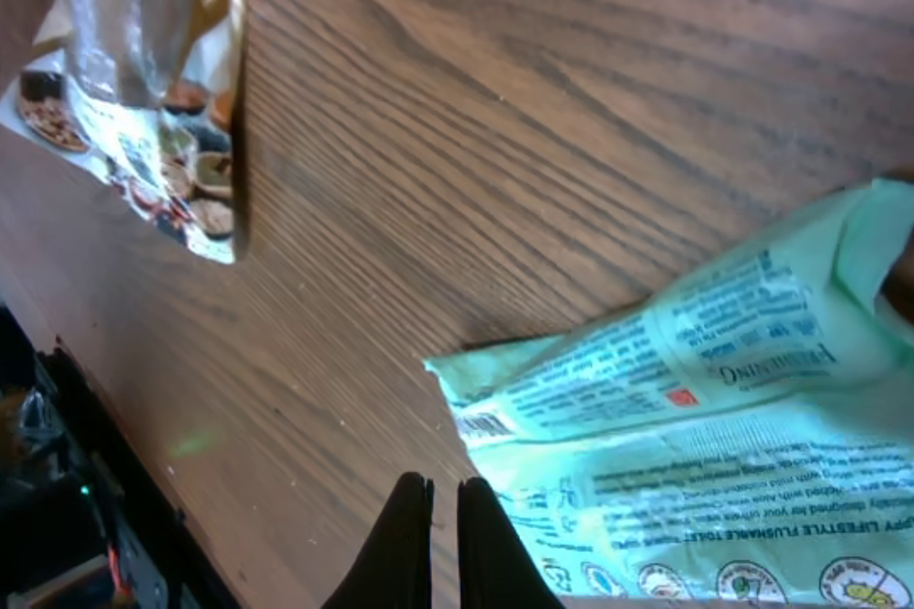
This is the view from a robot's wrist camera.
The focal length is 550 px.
Tell me: which way should the gripper move sideways to line up with the teal packet, left or right?
Answer:
Right.
is the bag at (121, 95) on the left or right of the robot's hand in this shot?
Answer:
Left.
Which way does the barcode have to go in the picture to reach the bag at (121, 95)? Up or down?
Answer:
Up.
In terms of the image's left and right, which way does the teal packet go to reach the barcode?
Answer:
Left.
To head to the bag at (121, 95), should the teal packet move down or up in the image?
Answer:
Up.
Will the fingertips go beyond the barcode if the gripper is pushed forward 30 mm?
Answer:
No.
With the camera as the reference point, is the bag at (121, 95) farther or closer than the teal packet?
Answer:
Farther.
